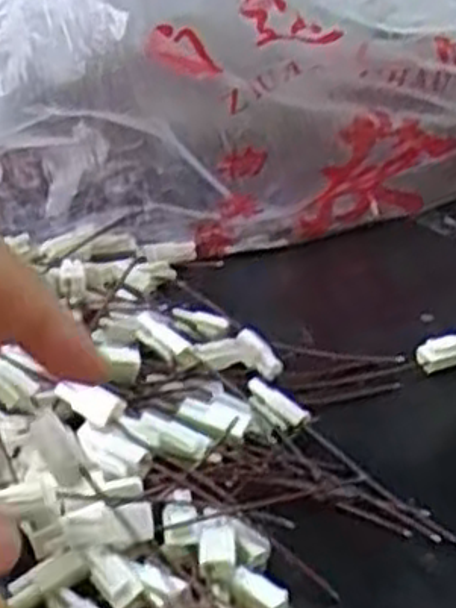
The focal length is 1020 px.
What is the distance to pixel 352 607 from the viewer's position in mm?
311

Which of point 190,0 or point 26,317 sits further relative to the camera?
point 190,0

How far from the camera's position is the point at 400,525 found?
0.341 meters

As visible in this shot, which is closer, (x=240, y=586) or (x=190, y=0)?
(x=240, y=586)

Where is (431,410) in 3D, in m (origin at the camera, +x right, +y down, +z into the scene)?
(0.081, 0.043, 0.421)

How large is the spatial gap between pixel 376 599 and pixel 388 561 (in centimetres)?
1.8

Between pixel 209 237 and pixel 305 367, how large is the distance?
0.115 m

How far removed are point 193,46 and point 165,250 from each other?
106mm

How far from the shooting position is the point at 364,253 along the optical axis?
0.541 m

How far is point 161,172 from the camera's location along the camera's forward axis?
0.481 metres

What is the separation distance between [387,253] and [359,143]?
7.2 centimetres

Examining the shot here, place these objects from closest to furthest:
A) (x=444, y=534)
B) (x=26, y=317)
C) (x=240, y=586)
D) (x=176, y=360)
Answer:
(x=26, y=317)
(x=240, y=586)
(x=444, y=534)
(x=176, y=360)

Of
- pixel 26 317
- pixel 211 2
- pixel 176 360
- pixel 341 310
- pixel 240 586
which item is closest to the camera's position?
pixel 26 317

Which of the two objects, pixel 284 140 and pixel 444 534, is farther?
pixel 284 140

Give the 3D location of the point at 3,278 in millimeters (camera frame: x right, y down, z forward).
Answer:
(-52, -6, 234)

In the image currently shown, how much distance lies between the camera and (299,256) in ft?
1.729

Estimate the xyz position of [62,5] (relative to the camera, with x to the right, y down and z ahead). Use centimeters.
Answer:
(-7.0, -12.6, 42.8)

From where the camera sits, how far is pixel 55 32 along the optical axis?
42.8cm

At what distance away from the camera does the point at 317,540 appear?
330 mm

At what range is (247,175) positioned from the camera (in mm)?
471

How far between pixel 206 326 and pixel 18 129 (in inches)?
4.96

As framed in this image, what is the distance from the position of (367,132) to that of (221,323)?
0.413ft

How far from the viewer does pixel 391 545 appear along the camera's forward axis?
0.336 metres
